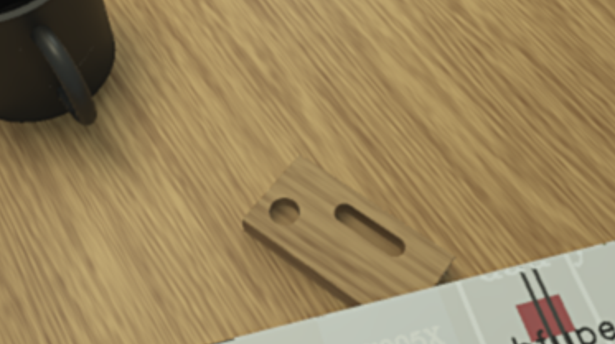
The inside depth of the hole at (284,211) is 0.8 centimetres.
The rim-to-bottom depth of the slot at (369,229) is 1.0 centimetres.
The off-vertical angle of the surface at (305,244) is 90°.
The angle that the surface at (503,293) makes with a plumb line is 90°.
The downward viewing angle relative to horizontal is 61°.
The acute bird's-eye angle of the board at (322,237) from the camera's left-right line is 36°.
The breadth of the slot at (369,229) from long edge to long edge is 1.1 centimetres.
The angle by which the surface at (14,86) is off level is 89°.
